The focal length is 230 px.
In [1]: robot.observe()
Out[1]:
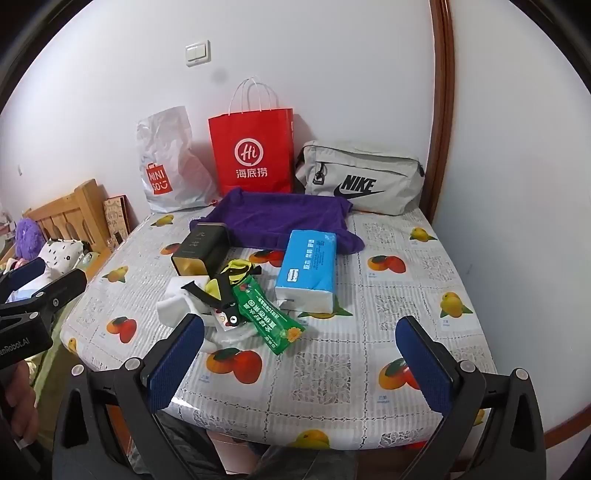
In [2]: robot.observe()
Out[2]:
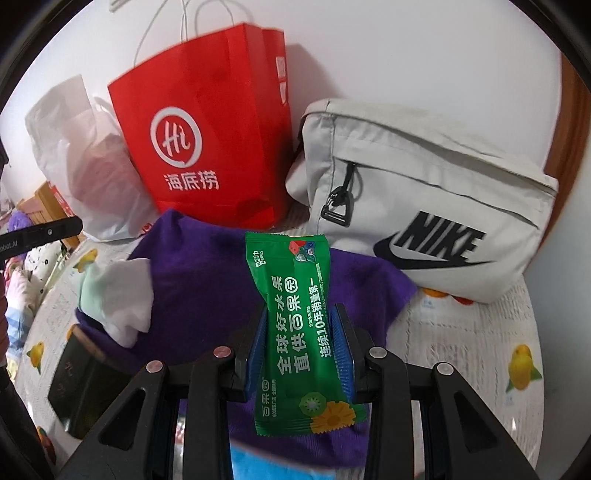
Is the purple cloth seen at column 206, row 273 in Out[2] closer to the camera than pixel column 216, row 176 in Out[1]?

Yes

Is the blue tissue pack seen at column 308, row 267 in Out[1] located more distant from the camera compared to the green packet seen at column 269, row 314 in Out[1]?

Yes

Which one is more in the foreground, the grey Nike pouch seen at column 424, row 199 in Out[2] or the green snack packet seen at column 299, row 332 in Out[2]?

The green snack packet

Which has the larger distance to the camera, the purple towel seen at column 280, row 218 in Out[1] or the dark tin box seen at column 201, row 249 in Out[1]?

The purple towel

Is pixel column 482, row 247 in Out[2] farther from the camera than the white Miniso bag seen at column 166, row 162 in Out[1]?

No

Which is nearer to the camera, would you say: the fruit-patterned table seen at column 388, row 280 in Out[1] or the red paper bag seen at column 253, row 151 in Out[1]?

The fruit-patterned table

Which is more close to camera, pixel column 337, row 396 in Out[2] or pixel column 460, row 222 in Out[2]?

Pixel column 337, row 396 in Out[2]

